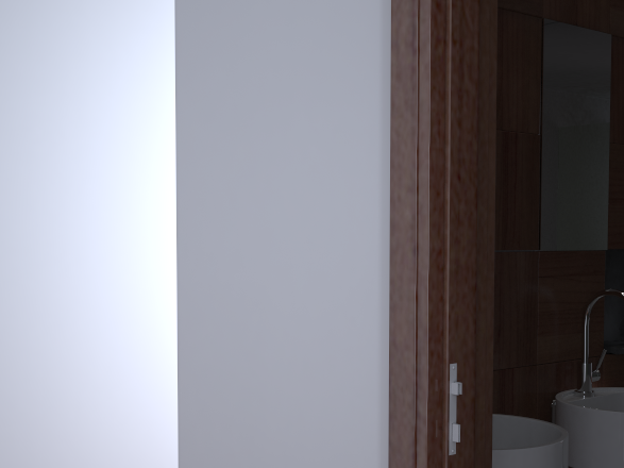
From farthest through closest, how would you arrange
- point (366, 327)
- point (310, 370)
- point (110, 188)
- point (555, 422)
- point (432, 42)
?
point (110, 188), point (555, 422), point (310, 370), point (366, 327), point (432, 42)

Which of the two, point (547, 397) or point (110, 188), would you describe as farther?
point (110, 188)

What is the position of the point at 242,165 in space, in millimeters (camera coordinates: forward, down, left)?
(1832, -131, 132)

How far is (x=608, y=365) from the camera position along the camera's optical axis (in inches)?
110

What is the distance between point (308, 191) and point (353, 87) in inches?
8.1

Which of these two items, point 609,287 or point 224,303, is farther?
point 609,287

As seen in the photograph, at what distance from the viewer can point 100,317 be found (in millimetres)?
4016

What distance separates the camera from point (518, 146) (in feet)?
8.30

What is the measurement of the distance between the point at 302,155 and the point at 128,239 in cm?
254

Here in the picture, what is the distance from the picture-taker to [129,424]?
13.4 ft

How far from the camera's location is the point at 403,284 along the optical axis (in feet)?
4.59

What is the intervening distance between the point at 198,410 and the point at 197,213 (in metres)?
0.41

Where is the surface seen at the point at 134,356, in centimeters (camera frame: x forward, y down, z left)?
(411, 53, 77)

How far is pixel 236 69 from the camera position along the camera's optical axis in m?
1.85

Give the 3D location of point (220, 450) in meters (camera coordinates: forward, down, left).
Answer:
(1.90, 0.44, 0.18)

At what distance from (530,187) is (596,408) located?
24.4 inches

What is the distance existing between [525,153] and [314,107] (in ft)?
3.48

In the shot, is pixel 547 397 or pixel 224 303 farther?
pixel 547 397

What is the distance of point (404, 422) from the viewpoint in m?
1.40

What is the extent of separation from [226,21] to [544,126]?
1.08m

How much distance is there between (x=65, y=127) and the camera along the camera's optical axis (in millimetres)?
3930

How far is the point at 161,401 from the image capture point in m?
4.19

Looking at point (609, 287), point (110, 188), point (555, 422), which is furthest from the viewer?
point (110, 188)
